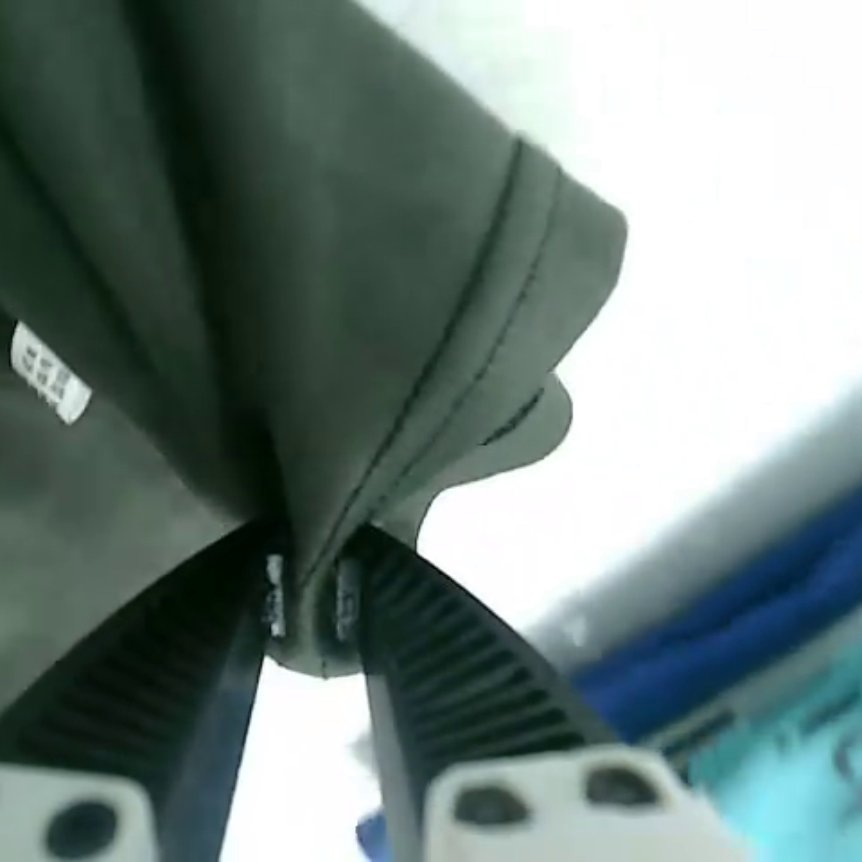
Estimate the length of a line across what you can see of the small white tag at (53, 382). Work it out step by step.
Real size ≈ 1.9 cm
Edges: (11, 340), (83, 412)
Apparent size = √((83 − 11)² + (412 − 340)²) = 102 px
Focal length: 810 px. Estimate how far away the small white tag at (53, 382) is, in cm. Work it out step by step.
Depth = focal length × real size / apparent size = 810 × 1.9 / 102 = 15.1 cm
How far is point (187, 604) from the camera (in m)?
0.110
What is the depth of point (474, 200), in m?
0.131
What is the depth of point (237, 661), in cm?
10.8
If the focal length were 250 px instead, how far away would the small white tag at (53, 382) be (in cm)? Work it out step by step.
Depth = focal length × real size / apparent size = 250 × 1.9 / 102 = 4.7 cm
